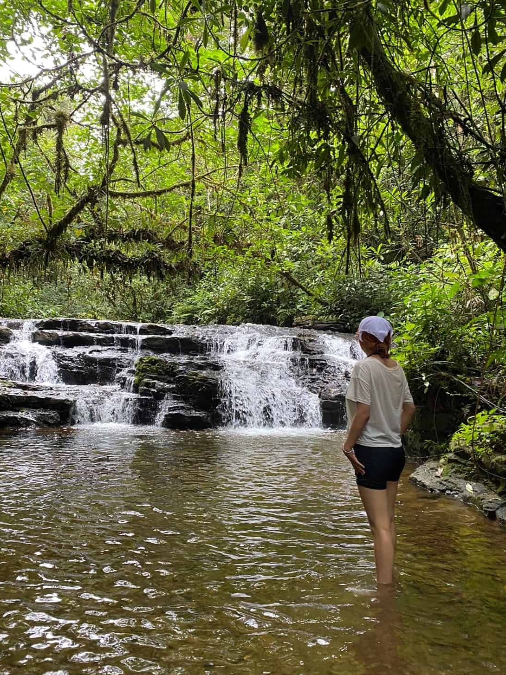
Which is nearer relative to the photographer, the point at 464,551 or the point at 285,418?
the point at 464,551

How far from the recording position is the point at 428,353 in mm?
7499

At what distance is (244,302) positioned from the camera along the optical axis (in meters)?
22.1

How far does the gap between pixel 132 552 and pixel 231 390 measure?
9.60m

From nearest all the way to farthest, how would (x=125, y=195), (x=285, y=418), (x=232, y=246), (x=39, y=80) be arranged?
(x=39, y=80) → (x=125, y=195) → (x=232, y=246) → (x=285, y=418)

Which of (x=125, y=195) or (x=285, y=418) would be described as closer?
(x=125, y=195)

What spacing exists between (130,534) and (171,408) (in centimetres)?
853

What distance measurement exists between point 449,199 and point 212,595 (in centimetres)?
309

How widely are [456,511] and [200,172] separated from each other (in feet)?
20.8

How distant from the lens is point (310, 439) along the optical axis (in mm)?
10964

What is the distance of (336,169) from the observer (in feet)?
13.6

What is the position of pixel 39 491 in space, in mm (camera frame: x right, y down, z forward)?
(-2516, 1815, 5905)

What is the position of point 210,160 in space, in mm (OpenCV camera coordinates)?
(-719, -2960, 8409)

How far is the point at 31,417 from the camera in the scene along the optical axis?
11494 millimetres

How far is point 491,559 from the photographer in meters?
4.14

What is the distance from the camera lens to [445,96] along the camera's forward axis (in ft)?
11.4

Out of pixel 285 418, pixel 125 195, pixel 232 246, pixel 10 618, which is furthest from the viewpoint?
pixel 285 418

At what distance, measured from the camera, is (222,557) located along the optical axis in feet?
13.3

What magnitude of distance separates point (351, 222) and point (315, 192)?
232 centimetres

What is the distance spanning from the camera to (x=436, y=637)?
290 cm

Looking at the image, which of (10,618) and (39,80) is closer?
(10,618)

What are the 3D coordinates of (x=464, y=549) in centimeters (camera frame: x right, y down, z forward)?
(183, 183, 438)

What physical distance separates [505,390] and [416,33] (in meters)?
4.34
